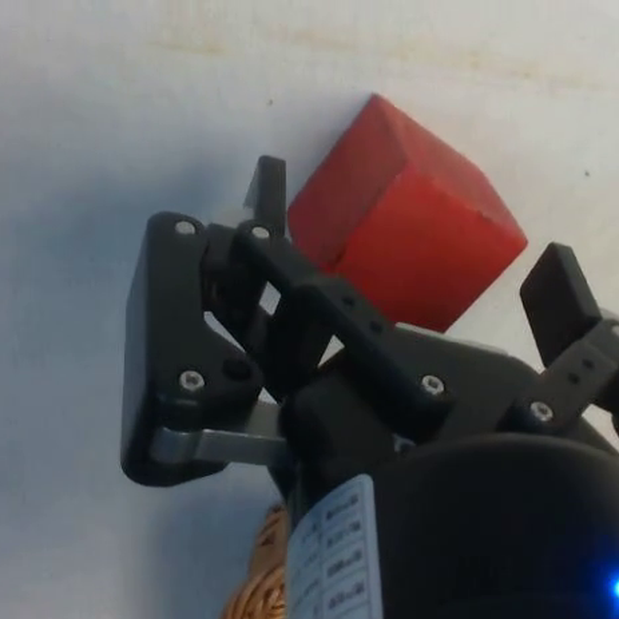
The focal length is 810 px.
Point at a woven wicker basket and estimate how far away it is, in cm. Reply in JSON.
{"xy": [253, 614], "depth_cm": 30.4}
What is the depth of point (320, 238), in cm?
24.0
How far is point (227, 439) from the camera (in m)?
0.145
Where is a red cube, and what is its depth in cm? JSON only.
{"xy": [396, 214], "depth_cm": 22.0}
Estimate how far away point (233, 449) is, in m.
0.147
